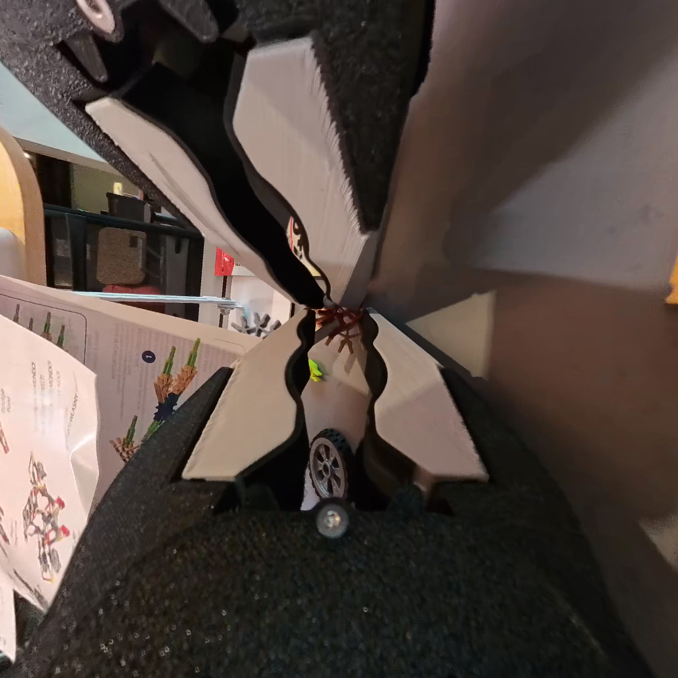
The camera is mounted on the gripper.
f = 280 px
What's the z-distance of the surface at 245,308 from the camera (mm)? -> 309 mm
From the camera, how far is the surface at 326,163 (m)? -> 0.061 m
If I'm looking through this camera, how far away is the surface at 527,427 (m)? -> 0.092 m
